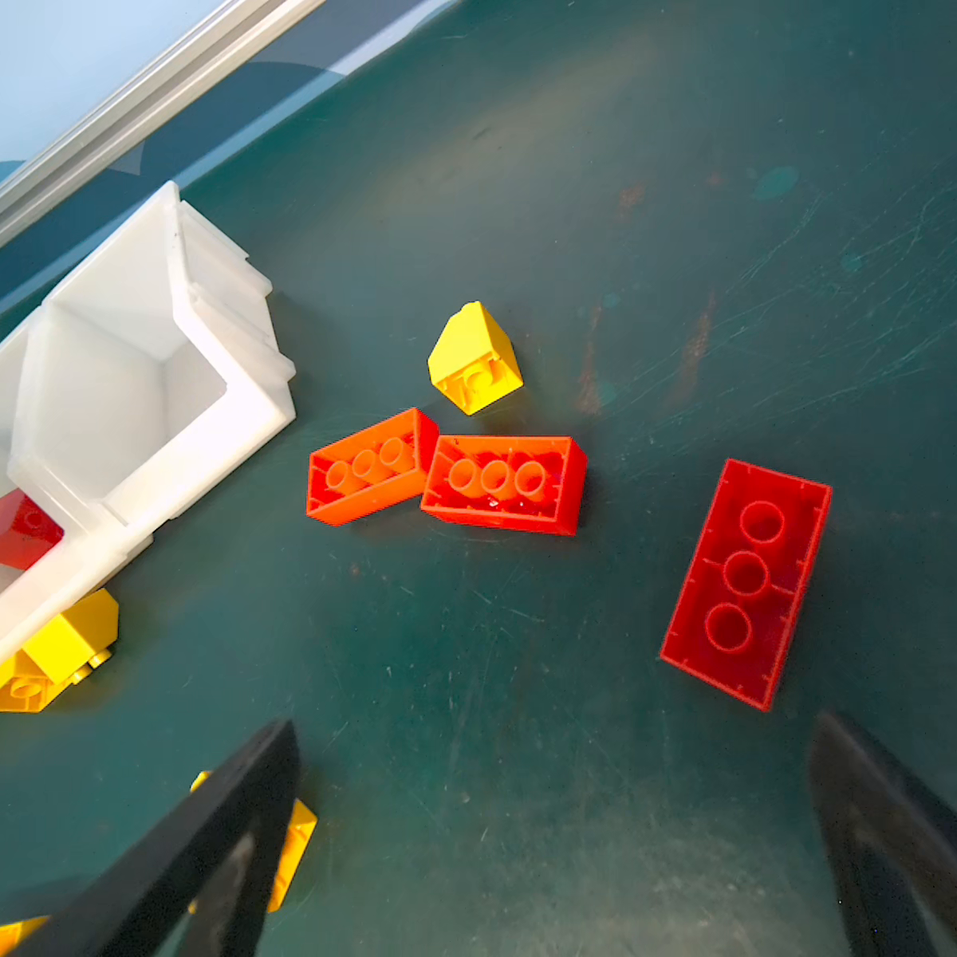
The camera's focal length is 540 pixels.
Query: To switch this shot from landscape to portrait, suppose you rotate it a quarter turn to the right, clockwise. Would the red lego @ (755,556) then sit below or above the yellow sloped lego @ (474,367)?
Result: below
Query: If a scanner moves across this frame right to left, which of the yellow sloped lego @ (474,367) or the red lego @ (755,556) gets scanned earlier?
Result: the red lego
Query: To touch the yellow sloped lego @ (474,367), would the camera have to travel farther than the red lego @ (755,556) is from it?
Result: yes
